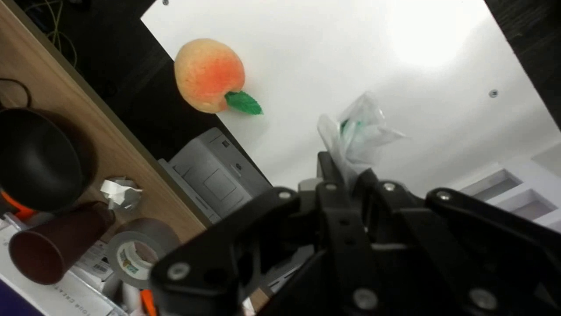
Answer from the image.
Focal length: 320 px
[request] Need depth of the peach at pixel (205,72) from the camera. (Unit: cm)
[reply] 35.9 cm.
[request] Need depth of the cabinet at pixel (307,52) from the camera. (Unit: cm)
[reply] 37.5 cm.
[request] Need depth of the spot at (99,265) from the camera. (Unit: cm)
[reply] 56.0 cm.
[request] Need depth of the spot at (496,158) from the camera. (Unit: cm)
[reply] 36.0 cm.
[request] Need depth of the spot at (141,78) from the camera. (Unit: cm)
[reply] 118.0 cm.
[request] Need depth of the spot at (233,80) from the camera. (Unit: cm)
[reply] 37.2 cm.
